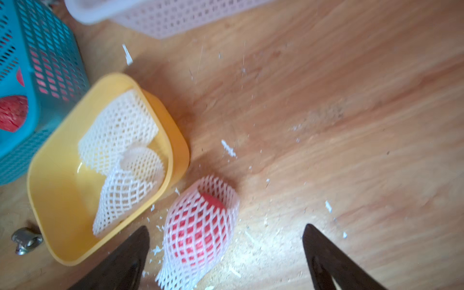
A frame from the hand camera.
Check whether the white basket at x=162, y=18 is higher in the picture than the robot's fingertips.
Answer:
yes
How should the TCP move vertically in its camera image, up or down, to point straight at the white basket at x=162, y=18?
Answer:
up
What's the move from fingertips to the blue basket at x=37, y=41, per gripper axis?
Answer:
10.8 inches left / 4.1 inches up / 8.0 inches forward
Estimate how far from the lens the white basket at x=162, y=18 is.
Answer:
8.2 inches
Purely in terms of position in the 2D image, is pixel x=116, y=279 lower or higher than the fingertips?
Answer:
lower
